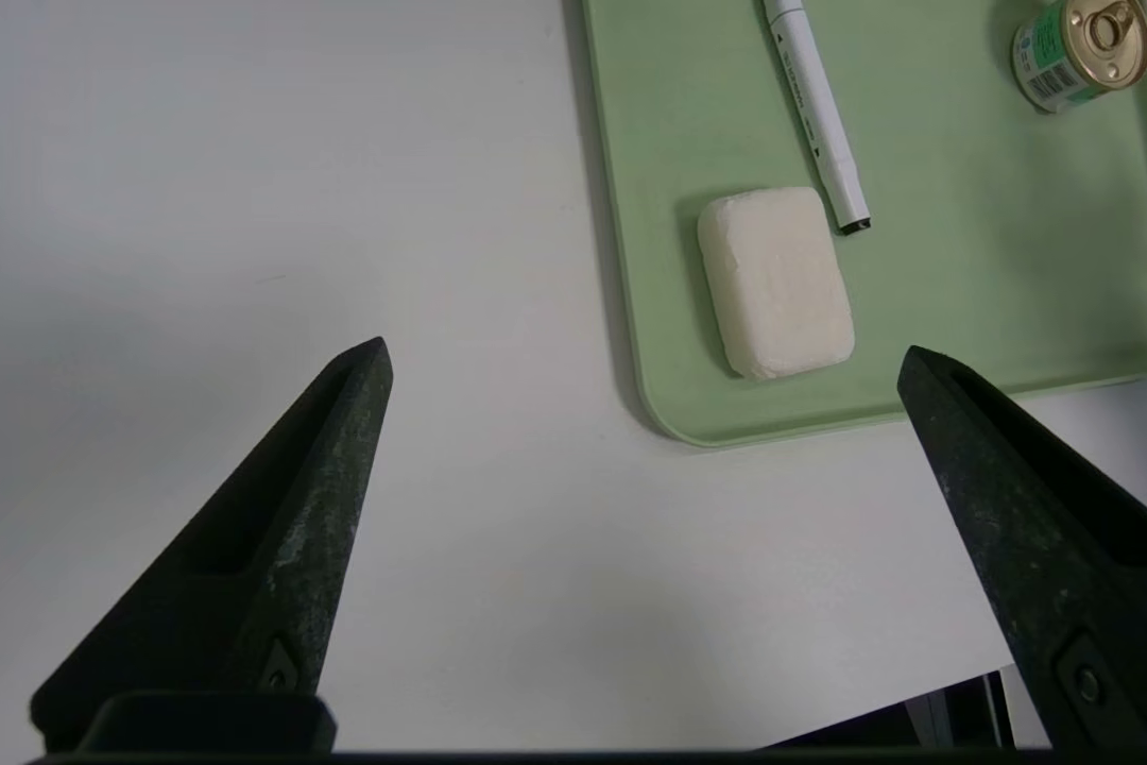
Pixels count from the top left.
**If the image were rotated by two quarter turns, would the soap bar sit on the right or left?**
left

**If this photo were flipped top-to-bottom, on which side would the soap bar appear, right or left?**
right

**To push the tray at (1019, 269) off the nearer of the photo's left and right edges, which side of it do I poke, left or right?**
left

